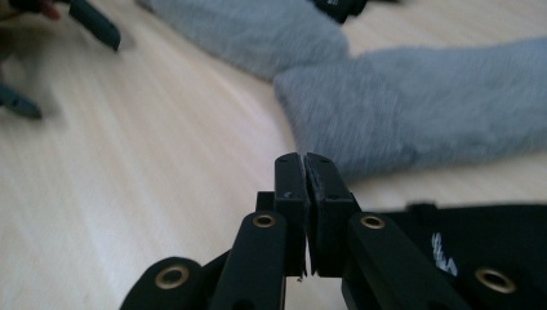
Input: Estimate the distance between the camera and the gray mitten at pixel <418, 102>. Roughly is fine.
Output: Approximately 158 millimeters.
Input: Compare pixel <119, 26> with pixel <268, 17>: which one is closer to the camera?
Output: Pixel <268, 17>.
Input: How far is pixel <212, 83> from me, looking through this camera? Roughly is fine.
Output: Approximately 214 millimeters.
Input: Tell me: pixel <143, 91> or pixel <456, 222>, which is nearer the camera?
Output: Pixel <456, 222>.
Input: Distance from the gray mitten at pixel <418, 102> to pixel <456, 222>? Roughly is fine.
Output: Approximately 68 millimeters.
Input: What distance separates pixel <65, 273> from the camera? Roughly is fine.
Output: Approximately 146 millimeters.
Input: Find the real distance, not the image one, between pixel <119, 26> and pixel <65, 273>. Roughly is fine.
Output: Approximately 214 millimeters.
